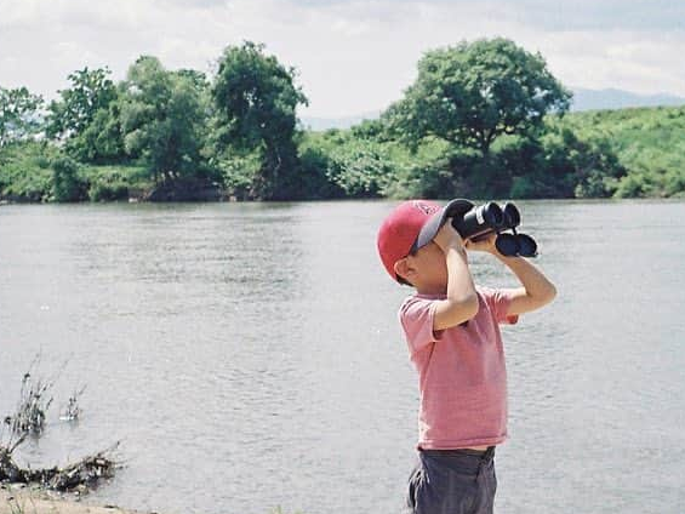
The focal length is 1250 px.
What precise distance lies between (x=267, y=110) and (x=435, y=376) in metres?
75.1

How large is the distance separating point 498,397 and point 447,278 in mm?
492

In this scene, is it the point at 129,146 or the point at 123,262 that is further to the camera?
the point at 129,146

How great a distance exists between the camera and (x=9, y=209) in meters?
74.3

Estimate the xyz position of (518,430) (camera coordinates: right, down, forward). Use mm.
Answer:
(1745, 1728, 12337)

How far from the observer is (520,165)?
238ft

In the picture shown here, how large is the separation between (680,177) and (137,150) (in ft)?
114

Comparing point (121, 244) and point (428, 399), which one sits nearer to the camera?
point (428, 399)

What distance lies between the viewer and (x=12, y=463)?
1039 centimetres

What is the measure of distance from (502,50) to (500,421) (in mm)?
73130

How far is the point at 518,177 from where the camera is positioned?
236ft

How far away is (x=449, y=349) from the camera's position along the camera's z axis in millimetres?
4746

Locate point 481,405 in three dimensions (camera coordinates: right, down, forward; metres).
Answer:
(0.52, 0.56, 4.67)

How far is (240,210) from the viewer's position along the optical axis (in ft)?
219

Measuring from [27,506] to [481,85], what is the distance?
220 feet

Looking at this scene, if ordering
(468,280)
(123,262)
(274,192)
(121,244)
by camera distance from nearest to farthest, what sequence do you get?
(468,280) < (123,262) < (121,244) < (274,192)

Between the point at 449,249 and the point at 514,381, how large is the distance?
10.7 meters

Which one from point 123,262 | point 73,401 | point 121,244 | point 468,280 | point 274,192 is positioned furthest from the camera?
point 274,192

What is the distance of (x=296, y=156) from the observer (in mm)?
79832

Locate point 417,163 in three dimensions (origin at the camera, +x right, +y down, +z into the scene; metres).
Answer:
(4.55, -5.68, 75.26)

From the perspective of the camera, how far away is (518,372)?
15.7 meters

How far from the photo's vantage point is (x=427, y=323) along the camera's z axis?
4707 mm

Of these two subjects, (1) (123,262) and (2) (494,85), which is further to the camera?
(2) (494,85)
